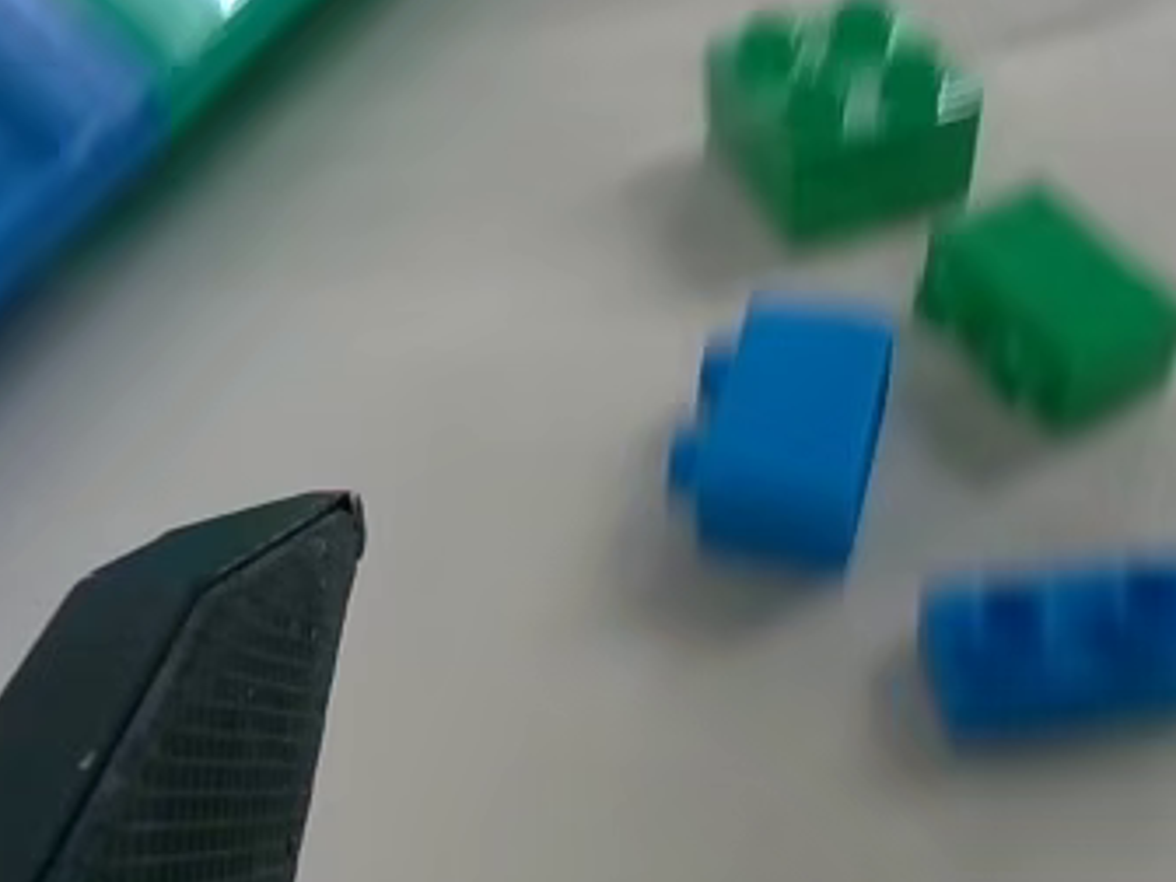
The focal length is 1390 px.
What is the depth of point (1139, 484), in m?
0.170
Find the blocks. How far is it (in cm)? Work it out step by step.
Location: (785, 428)
Opposite edges: (694, 409), (878, 453)
Size in the image = sqrt((878 - 694)^2 + (453 - 409)^2) = 189 px
Physical size ≈ 2.4 cm
Depth = focal length * physical size / size in the image = 1390 * 2.4 / 189 = 17.7 cm
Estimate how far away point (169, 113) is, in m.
0.200
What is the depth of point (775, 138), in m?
0.205
